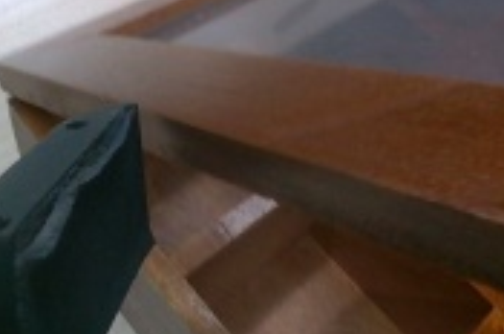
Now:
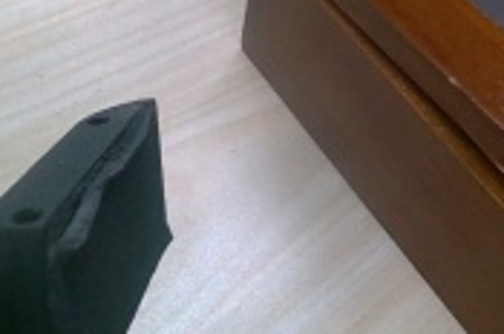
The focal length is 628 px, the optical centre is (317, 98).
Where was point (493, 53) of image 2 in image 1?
hidden
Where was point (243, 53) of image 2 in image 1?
hidden
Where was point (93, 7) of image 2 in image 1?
out of view
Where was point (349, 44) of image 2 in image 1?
hidden
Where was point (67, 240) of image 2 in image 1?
on the gripper
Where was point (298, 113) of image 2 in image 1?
hidden
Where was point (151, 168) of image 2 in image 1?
on the gripper
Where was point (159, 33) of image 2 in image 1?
out of view
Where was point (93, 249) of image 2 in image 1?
on the gripper
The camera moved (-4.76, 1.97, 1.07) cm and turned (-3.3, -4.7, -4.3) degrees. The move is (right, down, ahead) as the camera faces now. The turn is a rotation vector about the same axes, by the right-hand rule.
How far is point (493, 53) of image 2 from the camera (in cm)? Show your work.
In image 1: hidden, so can't triangulate
Depth ≈ 14.7 cm
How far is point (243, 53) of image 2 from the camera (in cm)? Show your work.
In image 1: hidden, so can't triangulate
Depth ≈ 21.2 cm
